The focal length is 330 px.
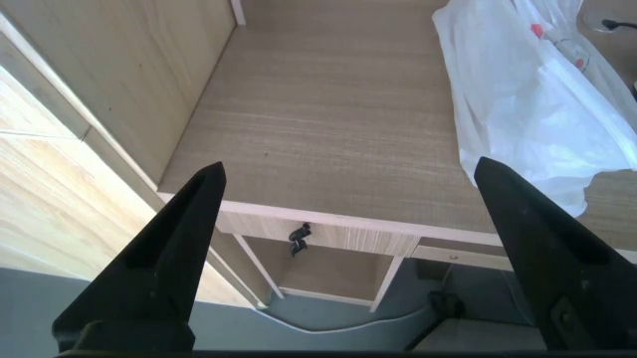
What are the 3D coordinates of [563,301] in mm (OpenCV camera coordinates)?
(61, 28, 79)

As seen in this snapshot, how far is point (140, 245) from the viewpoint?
0.085m

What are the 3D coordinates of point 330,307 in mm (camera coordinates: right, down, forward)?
(43, 364, 976)

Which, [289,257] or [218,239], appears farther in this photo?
[289,257]

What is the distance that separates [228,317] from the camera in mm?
974

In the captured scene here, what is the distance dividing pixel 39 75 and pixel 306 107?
0.273 metres

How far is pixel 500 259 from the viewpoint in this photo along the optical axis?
0.438 m

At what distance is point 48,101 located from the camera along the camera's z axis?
0.794ft

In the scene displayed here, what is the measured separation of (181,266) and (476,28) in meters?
0.398

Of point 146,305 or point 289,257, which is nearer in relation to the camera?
point 146,305

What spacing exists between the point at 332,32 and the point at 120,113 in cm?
34.9

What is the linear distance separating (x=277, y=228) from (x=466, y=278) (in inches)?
31.47

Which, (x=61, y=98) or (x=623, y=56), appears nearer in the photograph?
(x=61, y=98)

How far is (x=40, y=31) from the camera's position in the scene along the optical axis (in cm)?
22.1

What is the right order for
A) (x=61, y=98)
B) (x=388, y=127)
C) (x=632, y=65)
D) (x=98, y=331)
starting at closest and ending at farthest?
(x=98, y=331) < (x=61, y=98) < (x=388, y=127) < (x=632, y=65)

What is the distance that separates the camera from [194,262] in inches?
3.89

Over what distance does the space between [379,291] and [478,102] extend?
52.5 centimetres

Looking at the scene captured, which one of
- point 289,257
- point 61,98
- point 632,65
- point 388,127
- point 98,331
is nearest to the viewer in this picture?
point 98,331

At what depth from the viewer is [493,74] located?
31.2cm

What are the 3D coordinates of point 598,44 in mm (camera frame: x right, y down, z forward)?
(428, -217, 487)

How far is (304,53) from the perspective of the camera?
19.34 inches

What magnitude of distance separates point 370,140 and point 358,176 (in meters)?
0.055

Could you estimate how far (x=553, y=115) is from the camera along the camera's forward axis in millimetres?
260
